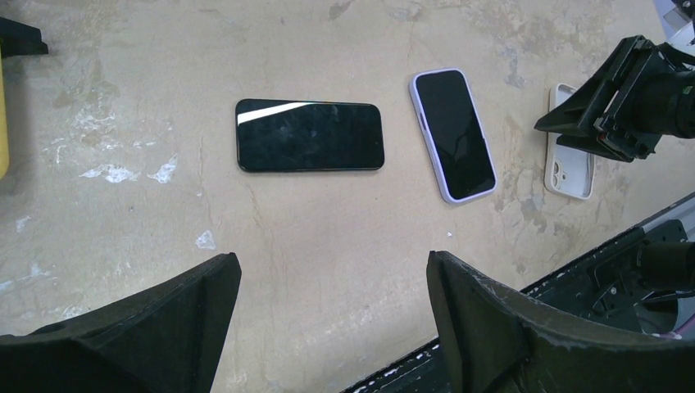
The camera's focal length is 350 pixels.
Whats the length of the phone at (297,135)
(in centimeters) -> Approximately 14.5 centimeters.
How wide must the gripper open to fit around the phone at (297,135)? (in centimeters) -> About 6.9 centimeters across.
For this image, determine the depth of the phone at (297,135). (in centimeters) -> I'd estimate 34.1 centimeters.
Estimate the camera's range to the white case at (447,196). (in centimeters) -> Close to 38.9 centimeters.
